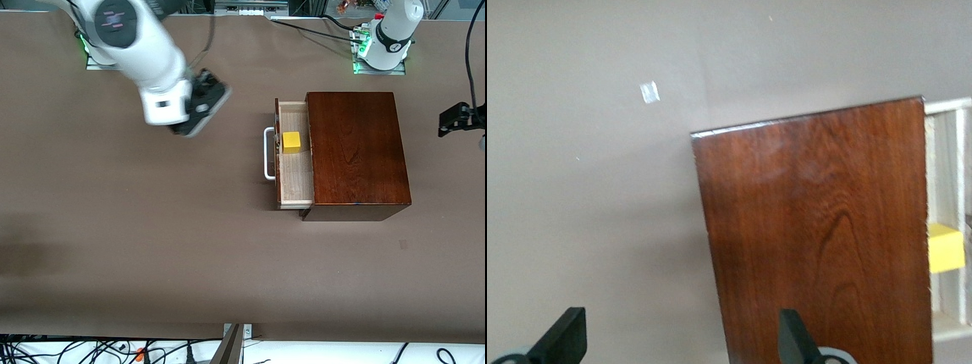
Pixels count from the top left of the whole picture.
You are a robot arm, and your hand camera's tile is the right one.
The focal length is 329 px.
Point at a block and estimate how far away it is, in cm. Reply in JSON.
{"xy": [945, 248], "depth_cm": 42.8}
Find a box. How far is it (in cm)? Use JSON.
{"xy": [819, 239], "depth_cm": 37.8}
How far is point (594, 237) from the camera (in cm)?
58.6
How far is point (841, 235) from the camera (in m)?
0.38
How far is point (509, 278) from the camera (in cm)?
59.7
